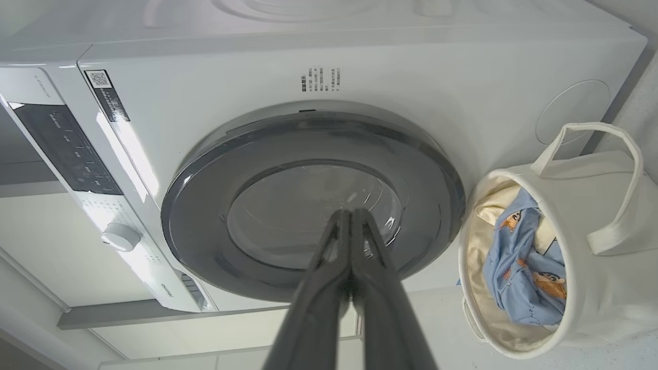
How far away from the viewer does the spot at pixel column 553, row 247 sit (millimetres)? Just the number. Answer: 451
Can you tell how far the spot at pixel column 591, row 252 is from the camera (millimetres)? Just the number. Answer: 339
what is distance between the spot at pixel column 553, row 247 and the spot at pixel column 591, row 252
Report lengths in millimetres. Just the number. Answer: 119
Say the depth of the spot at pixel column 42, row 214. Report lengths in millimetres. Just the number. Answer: 1632
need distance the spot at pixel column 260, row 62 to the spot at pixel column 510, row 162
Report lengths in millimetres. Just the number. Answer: 422
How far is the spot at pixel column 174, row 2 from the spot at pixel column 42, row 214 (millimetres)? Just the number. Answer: 1655
